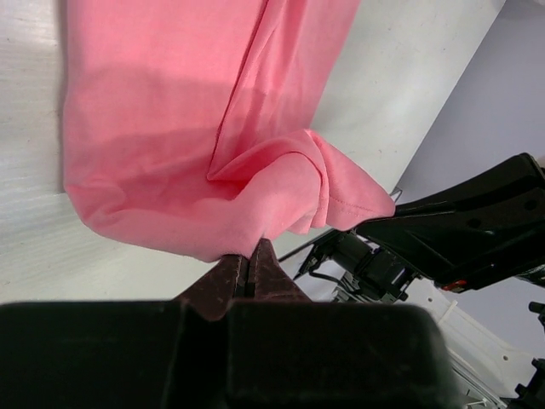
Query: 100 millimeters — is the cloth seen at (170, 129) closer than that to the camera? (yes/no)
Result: No
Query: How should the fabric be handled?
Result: Grip it gently and avoid snagging.
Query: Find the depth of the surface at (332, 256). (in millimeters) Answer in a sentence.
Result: The camera is separated from the surface at (332, 256) by 606 millimeters.
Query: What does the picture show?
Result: A pink cloth lies on a pale surface while a dark gripper in the foreground and another black gripper on the right hold or touch its edge.
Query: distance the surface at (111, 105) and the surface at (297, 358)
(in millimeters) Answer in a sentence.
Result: The surface at (111, 105) and the surface at (297, 358) sit about 158 millimeters from each other.
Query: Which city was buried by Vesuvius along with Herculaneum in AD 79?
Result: Pompeii was buried by the eruption of Vesuvius in AD 79.
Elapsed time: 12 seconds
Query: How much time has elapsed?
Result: The elapsed time is 12 seconds.
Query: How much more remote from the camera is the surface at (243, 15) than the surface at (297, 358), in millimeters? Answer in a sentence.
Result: The surface at (243, 15) is more remote from the camera than the surface at (297, 358) by 152 millimeters.
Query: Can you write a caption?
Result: Robot grippers work on a piece of pink fabric on a light tabletop.
